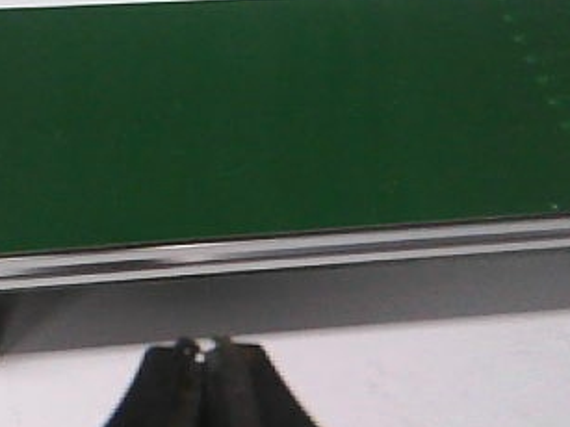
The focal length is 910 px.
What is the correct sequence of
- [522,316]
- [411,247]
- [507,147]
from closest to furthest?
[411,247], [507,147], [522,316]

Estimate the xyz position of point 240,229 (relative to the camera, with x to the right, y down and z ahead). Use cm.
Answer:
(-1.8, 0.6, 36.3)

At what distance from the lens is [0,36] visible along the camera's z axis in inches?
16.61

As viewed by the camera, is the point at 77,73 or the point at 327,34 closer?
the point at 77,73

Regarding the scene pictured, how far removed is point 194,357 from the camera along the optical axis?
0.352 ft

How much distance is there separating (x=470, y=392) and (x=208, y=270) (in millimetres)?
133

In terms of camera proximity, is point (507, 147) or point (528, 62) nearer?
point (507, 147)

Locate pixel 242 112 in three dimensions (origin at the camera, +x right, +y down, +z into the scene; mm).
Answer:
(-19, -45, 407)

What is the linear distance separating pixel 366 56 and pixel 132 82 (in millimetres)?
113

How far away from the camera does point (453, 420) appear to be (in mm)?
406

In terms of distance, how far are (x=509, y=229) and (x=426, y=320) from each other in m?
0.071

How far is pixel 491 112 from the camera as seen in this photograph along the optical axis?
16.69 inches

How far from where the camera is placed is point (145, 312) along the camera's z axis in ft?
1.379

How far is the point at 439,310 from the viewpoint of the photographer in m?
0.442

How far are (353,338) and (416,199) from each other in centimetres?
7.9

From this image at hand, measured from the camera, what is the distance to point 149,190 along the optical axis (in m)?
0.371

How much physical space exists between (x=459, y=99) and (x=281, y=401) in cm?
34.9

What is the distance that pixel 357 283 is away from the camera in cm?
44.6

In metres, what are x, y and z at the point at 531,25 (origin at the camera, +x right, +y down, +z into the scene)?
(0.122, -0.094, 0.469)

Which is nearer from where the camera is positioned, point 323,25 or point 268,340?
point 268,340

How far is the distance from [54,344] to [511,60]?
0.253 metres

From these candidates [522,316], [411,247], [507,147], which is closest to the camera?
[411,247]

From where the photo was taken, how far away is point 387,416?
15.87 inches
